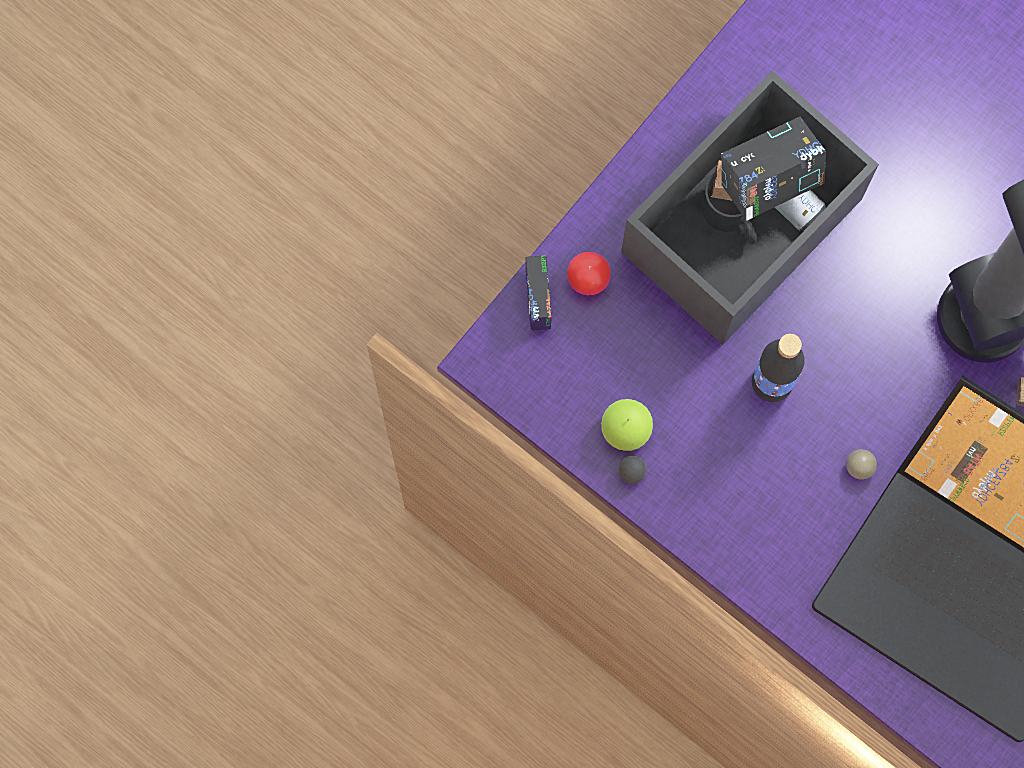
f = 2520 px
camera range to the ball at (632,469) = 3.54 metres
depth of the box at (538,292) = 3.56 metres
the laptop at (947,561) depth (from camera) = 3.54 metres
pixel (682,220) depth (from camera) = 3.66 metres
